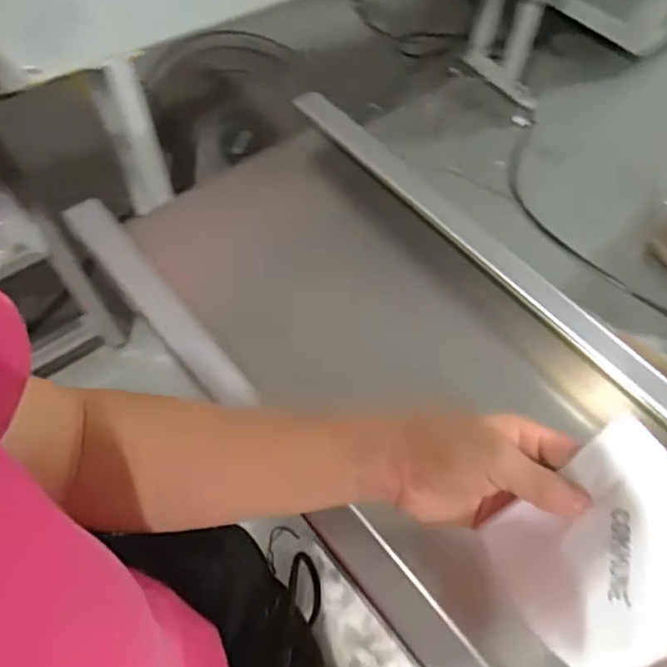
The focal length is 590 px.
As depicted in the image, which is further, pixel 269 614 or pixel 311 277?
pixel 311 277

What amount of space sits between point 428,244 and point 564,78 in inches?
79.17

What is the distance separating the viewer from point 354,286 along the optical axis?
78.3 centimetres

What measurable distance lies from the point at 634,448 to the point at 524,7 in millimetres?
1844

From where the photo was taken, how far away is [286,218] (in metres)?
0.766

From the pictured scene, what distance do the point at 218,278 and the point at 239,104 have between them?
35.87 inches

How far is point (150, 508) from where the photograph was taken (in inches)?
14.75

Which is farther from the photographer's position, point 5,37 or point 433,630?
point 5,37

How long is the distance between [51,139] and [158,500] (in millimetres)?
1349

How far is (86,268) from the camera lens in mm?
1295

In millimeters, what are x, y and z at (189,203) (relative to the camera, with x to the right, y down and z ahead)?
(-183, -167, 762)

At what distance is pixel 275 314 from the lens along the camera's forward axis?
2.707ft

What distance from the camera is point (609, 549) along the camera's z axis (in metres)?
0.311

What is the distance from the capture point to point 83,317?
4.533 ft

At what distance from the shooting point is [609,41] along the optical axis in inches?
88.06

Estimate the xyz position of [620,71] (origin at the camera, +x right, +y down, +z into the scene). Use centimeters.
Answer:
(123.1, -112.5, 234.5)

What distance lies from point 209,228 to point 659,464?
61.7 cm

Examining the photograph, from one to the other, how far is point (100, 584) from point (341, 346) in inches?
22.91

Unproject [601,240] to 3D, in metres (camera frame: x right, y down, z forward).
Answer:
(1.019, -0.353, 2.126)

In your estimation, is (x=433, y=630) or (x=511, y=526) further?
(x=433, y=630)

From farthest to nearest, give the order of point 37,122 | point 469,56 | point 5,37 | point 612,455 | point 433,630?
point 469,56
point 37,122
point 5,37
point 433,630
point 612,455

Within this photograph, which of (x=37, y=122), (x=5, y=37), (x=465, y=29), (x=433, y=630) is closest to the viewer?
(x=433, y=630)

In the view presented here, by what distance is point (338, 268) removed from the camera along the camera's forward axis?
78.3cm
